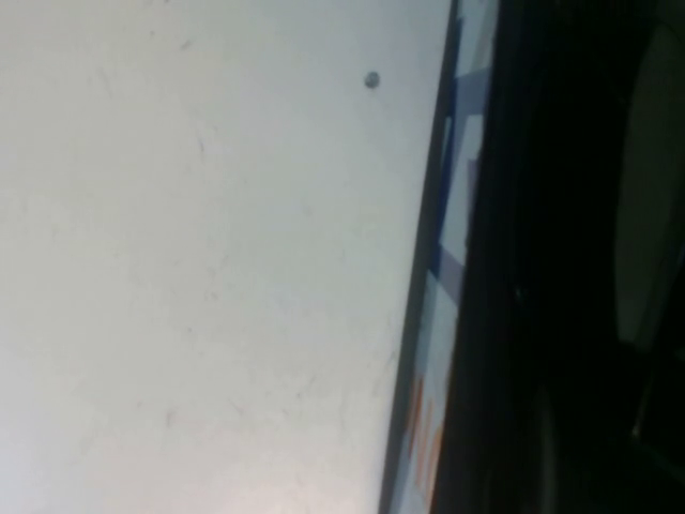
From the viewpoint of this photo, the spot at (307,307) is 0.148 metres away.
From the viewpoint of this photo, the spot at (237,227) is 0.145 metres away.
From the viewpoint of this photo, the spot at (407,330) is 0.149 metres away.
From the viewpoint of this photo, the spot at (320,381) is 0.152 metres away.
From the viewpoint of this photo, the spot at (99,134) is 0.140 metres away.
